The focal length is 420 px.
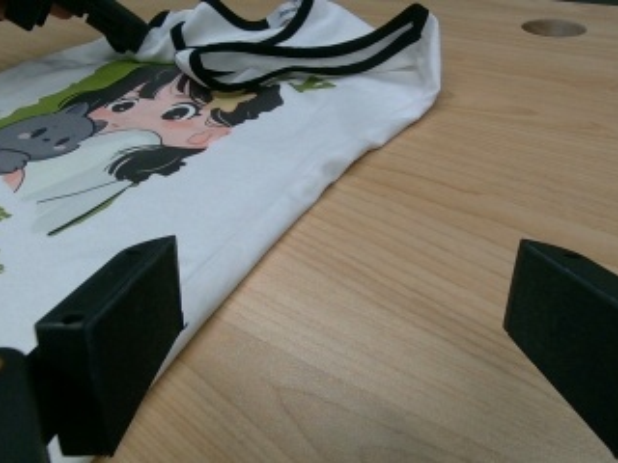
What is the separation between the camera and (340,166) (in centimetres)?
21.1

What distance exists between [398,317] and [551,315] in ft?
0.222

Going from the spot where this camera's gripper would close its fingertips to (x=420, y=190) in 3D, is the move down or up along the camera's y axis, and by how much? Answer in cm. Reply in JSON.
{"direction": "up", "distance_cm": 2.6}

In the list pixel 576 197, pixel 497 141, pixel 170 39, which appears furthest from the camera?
pixel 170 39

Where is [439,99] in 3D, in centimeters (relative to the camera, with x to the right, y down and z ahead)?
(8.4, -8.5, 27.1)

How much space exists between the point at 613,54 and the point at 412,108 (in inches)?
7.06

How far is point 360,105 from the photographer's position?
0.859 ft

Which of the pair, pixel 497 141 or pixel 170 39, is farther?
pixel 170 39

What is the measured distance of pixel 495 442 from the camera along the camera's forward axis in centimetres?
11.6

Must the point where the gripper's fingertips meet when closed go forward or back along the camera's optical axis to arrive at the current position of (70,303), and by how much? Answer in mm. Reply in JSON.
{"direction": "back", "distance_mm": 46}

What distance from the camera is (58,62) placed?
347 mm

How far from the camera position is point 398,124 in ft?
0.792

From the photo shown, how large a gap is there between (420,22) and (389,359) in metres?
0.223

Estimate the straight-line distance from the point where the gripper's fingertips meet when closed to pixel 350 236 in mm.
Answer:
69

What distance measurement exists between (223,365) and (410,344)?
62 mm

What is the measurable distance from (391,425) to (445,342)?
3.5 cm

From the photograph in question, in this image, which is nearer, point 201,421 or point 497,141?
point 201,421

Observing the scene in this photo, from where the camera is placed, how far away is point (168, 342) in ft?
0.296

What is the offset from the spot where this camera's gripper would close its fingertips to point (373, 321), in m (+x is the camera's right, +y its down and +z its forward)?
(0.015, 0.025, 0.035)

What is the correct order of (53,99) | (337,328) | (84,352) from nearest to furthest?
1. (84,352)
2. (337,328)
3. (53,99)

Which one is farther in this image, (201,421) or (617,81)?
(617,81)

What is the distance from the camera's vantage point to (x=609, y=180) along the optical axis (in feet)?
0.653

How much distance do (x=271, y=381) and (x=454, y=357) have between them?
0.059 metres

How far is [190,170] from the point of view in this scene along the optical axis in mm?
223

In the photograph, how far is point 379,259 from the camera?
0.556 feet

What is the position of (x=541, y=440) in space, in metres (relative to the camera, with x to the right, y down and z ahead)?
(0.064, 0.058, 0.115)

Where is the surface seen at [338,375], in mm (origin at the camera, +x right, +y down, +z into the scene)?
(9, 46, 133)
